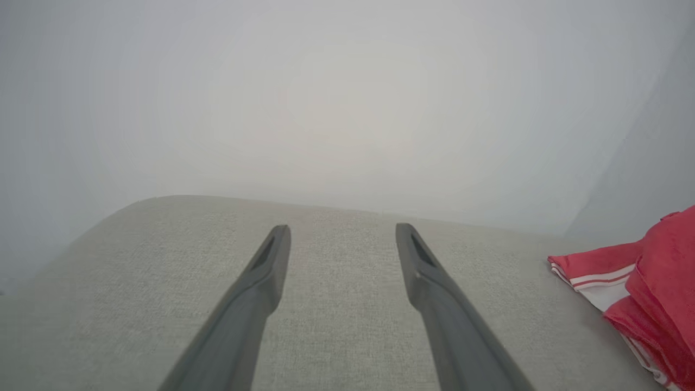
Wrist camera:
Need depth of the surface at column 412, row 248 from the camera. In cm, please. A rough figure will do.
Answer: 8
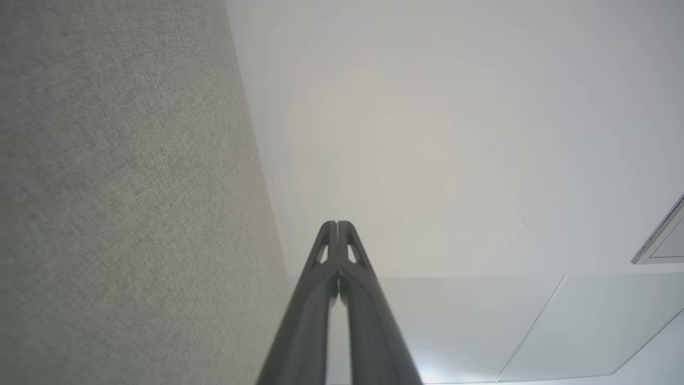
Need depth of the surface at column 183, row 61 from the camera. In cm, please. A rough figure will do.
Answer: 21
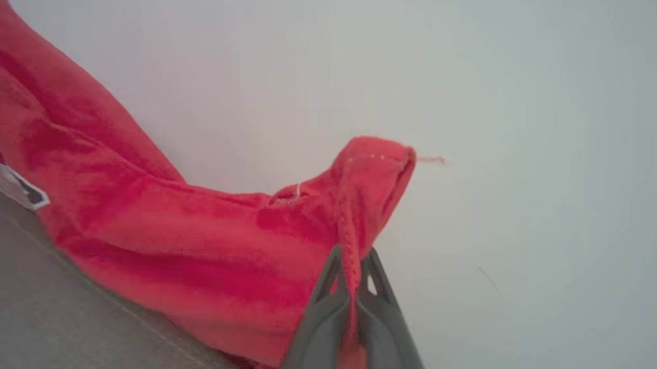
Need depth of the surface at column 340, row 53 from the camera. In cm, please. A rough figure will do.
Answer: 20
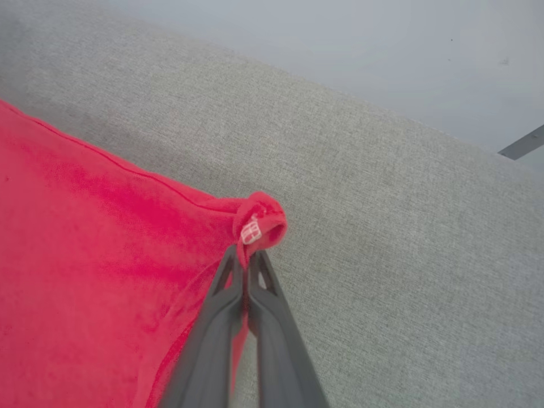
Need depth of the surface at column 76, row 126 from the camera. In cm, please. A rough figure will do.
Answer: 20
